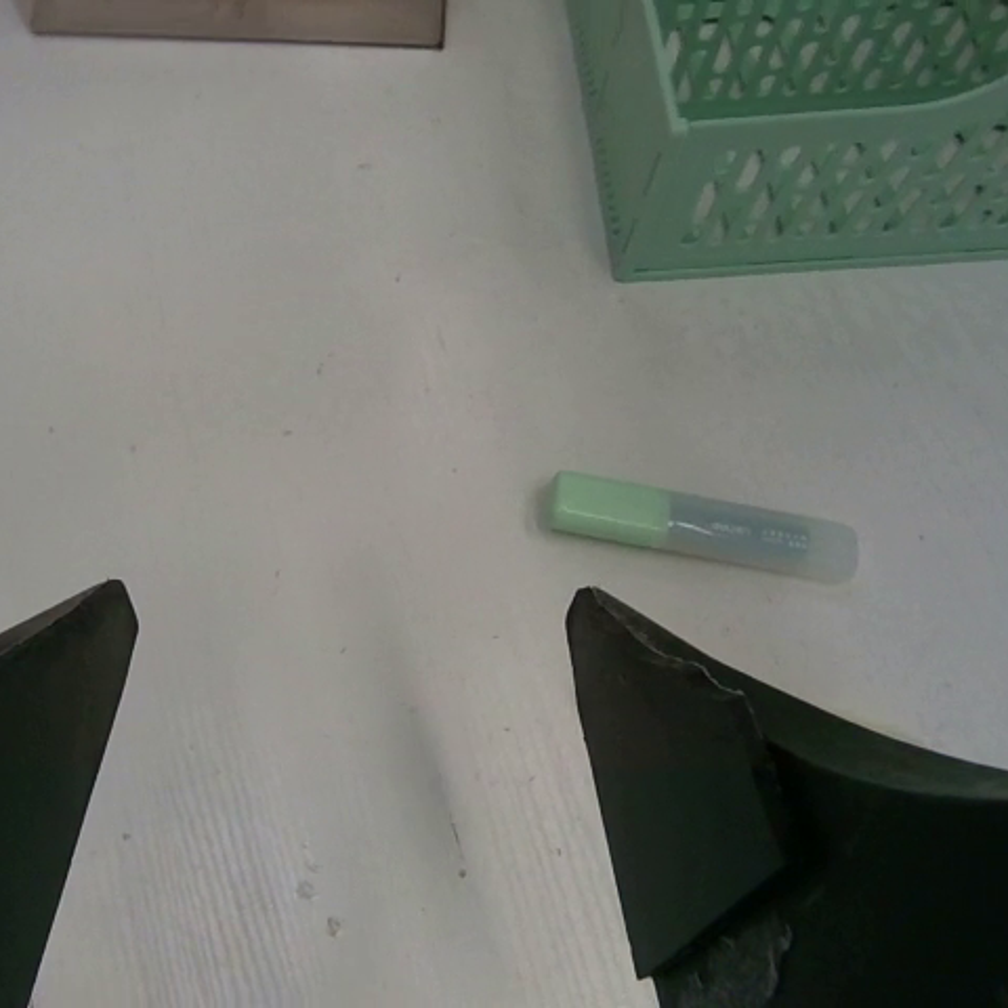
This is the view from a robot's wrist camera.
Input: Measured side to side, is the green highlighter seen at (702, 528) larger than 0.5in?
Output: yep
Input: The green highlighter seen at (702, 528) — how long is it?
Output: approx. 4.7in
